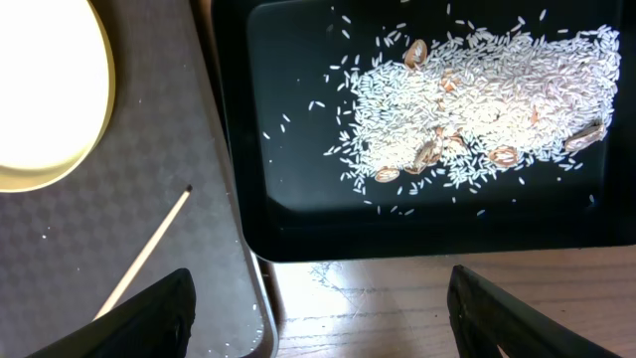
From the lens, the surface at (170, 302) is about 8.5 centimetres away.
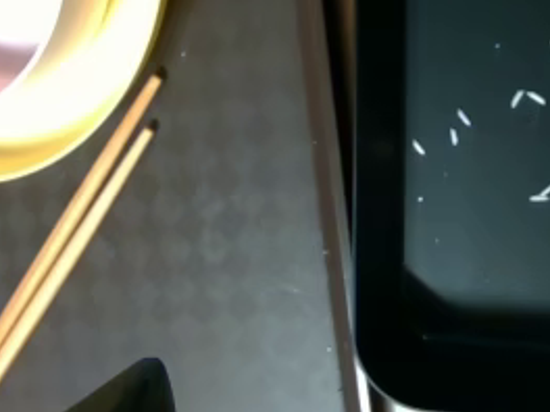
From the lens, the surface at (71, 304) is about 31.5 centimetres away.
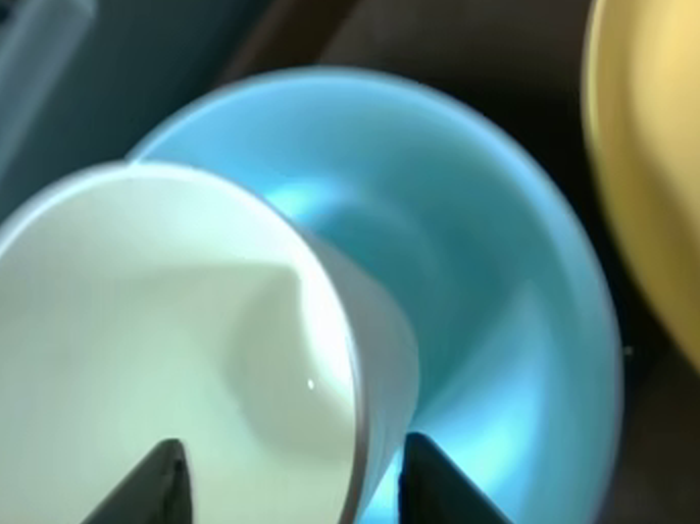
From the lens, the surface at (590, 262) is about 12.5 centimetres away.
